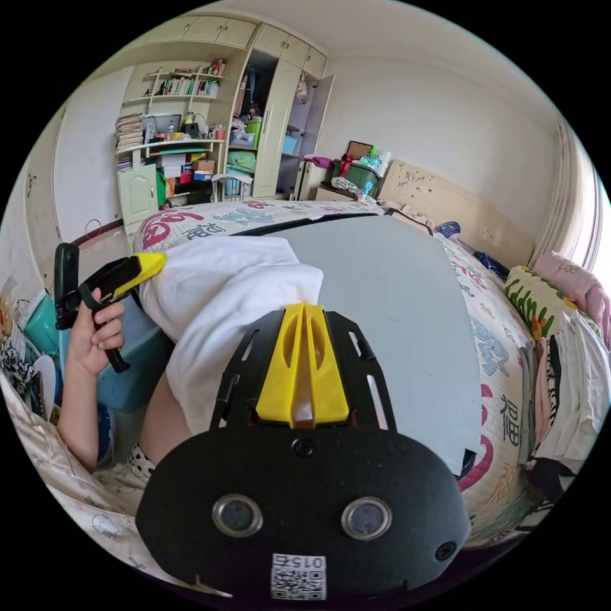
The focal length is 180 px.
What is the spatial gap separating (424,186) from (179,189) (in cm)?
395.0

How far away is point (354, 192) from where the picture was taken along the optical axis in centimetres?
217.3

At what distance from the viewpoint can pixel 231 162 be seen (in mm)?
2220

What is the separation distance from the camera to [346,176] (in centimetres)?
231.1

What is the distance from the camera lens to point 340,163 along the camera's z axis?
2.28 m

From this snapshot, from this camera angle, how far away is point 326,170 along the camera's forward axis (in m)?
2.55

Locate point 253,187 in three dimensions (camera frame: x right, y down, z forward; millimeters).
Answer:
(-882, -2240, 2754)

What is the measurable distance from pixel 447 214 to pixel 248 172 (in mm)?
3363

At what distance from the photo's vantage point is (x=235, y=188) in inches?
104.50

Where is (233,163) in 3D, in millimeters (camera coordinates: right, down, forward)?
(-1138, -2433, 2243)

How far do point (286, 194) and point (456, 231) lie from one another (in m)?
3.27

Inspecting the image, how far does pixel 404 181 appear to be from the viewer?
2.17 meters

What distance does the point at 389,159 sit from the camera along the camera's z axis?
2.16 meters

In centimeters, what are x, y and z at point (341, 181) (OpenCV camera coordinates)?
(59.8, -194.8, 227.4)

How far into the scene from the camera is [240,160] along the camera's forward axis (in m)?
2.27
